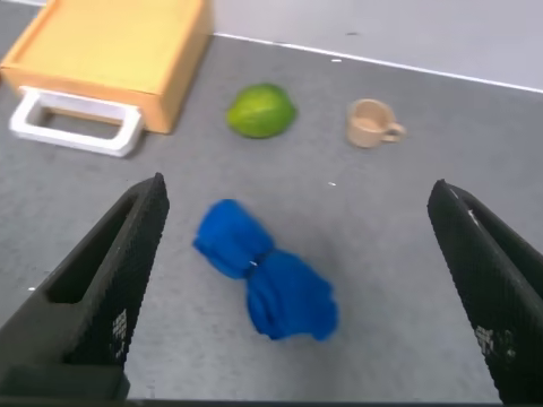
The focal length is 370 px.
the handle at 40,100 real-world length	6.0 in
